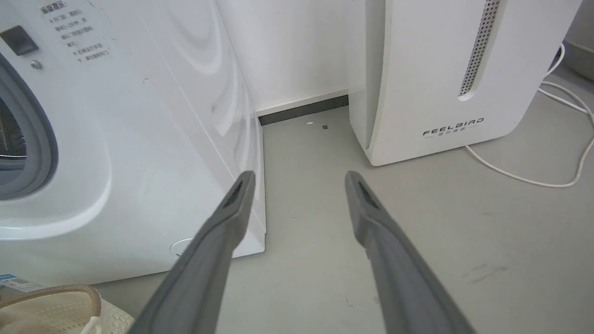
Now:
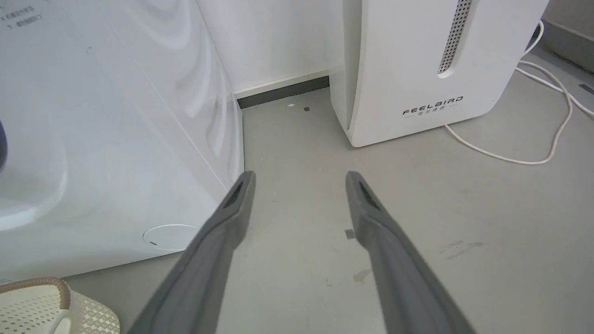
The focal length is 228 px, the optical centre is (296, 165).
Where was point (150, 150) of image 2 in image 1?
[187, 167]
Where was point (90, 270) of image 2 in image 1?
[116, 278]
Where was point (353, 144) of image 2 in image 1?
[373, 163]
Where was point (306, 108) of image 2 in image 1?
[324, 126]
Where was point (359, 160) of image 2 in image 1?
[378, 178]
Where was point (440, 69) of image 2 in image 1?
[460, 92]
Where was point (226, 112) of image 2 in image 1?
[249, 129]
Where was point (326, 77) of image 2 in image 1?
[346, 96]
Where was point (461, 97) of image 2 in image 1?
[482, 119]
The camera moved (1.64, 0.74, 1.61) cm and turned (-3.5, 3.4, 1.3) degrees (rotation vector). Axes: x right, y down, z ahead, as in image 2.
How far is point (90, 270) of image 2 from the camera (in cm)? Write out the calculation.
Match in image 1: (116, 278)
Lens distortion: too large to triangulate
Estimated depth ≈ 47.6 cm
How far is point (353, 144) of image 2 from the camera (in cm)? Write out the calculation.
Match in image 1: (373, 163)
Lens distortion: small
With the camera's turn undone = (373, 163) rotated by (3.5, -3.4, -1.3) degrees = (358, 148)
Disparity in x = 358 - 353 = 5 px, too small to triangulate
Estimated depth ≈ 59.1 cm
